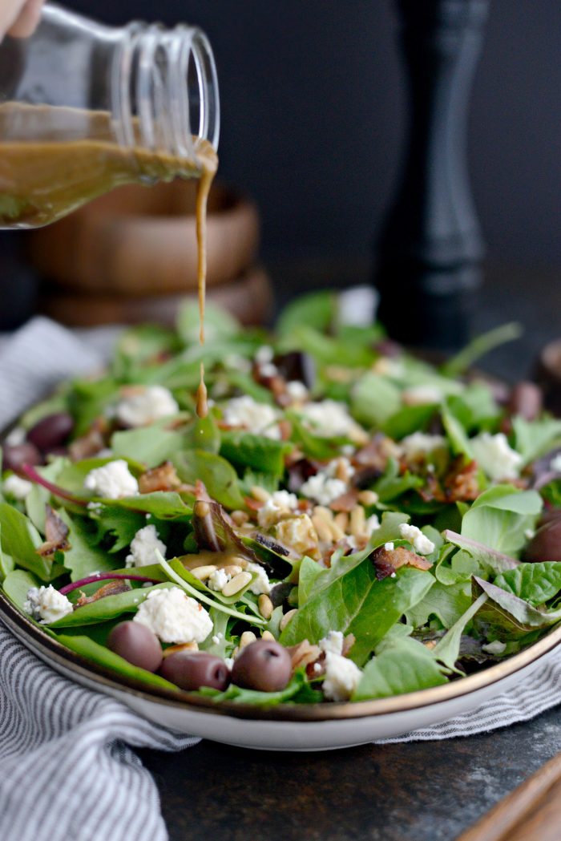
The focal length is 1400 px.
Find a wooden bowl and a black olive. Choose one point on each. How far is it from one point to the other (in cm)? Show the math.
Wooden bowl: at (147, 241), depth ≈ 80.6 cm
Black olive: at (262, 666), depth ≈ 45.6 cm
Gap across the image ≈ 19.6 cm
Depth gap = 80.6 - 45.6 = 35.0 cm
Straight-line distance = sqrt(gap across the image^2 + depth gap^2) = sqrt(19.6^2 + 35.0^2) = 40.1 cm
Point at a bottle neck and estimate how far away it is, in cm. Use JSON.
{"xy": [164, 90], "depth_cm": 51.3}
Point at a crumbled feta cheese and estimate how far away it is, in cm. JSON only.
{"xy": [174, 616], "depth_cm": 47.6}
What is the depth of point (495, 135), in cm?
106.8
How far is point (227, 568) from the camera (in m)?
0.503
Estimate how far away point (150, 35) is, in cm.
52.2
